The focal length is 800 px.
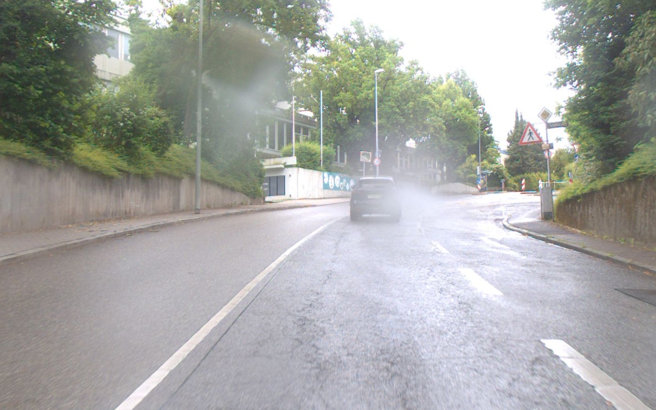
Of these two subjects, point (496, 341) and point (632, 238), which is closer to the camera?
point (496, 341)

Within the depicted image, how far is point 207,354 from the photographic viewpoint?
7139mm

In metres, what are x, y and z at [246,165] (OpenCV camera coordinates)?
(-4.82, -2.23, 47.72)

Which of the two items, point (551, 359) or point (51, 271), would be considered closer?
point (551, 359)

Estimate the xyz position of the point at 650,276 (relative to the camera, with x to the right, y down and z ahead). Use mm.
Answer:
(5274, 1123, 12858)

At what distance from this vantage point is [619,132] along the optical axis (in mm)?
19834

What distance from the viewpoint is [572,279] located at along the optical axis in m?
12.3

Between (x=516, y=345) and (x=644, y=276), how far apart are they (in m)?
6.37

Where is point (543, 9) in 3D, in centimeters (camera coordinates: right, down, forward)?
(580, -501, 2102)

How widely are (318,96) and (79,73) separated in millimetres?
52469

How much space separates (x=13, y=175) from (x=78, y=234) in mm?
2054

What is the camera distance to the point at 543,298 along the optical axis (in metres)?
10.3

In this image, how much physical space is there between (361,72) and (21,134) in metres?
52.6

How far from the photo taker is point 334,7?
37.3m

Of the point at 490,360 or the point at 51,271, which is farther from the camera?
the point at 51,271

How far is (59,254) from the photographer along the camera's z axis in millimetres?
15464

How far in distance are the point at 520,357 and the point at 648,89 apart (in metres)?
10.9

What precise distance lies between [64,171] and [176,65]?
2018cm

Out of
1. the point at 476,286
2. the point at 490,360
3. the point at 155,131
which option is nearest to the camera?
the point at 490,360

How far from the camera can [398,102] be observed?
70.6 meters

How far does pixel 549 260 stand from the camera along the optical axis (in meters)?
15.3

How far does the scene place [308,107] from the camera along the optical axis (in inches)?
2947

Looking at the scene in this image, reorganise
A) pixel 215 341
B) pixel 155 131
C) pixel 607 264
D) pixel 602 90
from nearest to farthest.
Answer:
pixel 215 341, pixel 607 264, pixel 602 90, pixel 155 131
